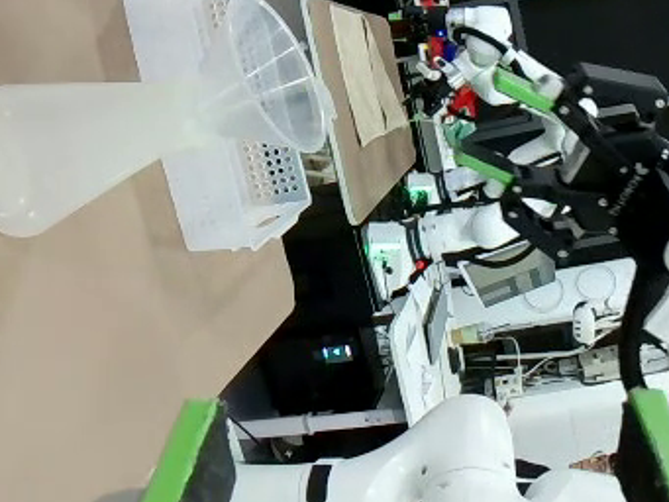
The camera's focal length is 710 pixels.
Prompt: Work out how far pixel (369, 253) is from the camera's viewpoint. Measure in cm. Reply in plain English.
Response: In camera coordinates, pixel (369, 253) has a depth of 191 cm.

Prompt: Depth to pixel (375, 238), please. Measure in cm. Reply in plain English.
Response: The estimated depth of pixel (375, 238) from the camera is 194 cm.

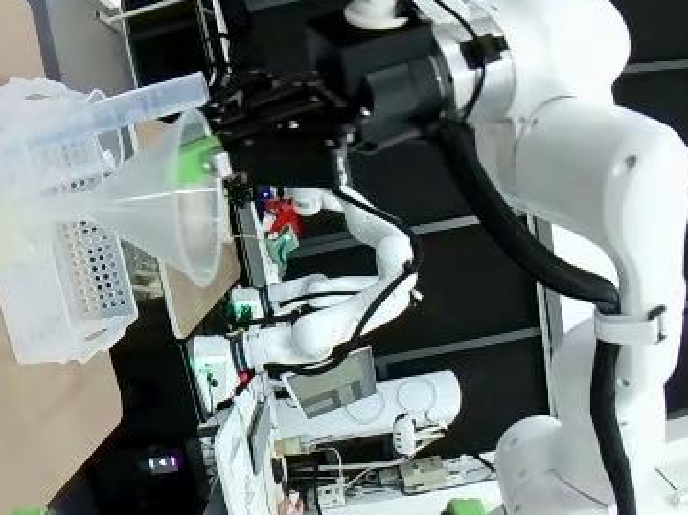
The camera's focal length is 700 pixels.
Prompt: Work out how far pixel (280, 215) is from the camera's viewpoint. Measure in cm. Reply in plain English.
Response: In camera coordinates, pixel (280, 215) has a depth of 400 cm.

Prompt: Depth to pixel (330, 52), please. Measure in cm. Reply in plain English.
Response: The estimated depth of pixel (330, 52) from the camera is 40 cm.

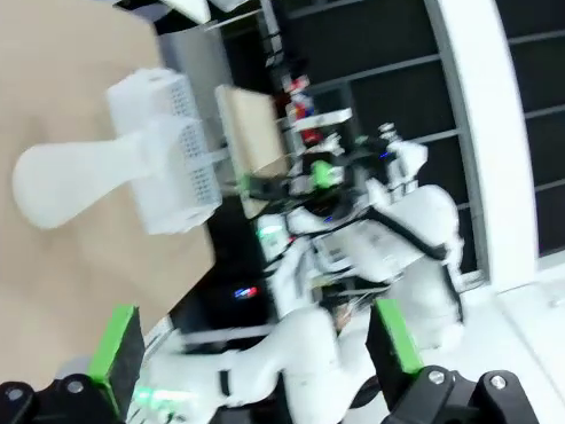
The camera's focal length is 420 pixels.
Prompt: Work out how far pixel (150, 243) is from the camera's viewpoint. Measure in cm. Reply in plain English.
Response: In camera coordinates, pixel (150, 243) has a depth of 71 cm.

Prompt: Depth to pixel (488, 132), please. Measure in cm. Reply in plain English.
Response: The estimated depth of pixel (488, 132) from the camera is 400 cm.

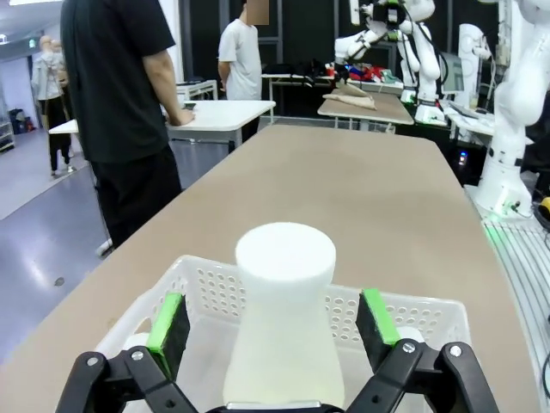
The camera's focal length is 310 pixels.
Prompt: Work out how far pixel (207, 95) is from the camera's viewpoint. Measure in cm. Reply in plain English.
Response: In camera coordinates, pixel (207, 95) has a depth of 431 cm.

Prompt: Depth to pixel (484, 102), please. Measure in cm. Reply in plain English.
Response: The estimated depth of pixel (484, 102) from the camera is 338 cm.

